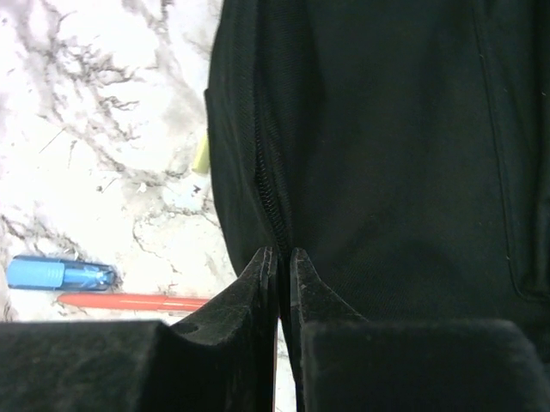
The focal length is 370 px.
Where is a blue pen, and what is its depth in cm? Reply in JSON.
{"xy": [45, 274], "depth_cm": 29.1}
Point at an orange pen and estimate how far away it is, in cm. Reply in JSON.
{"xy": [102, 300], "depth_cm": 29.2}
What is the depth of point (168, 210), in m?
0.302
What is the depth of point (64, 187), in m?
0.314
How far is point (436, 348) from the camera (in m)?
0.032
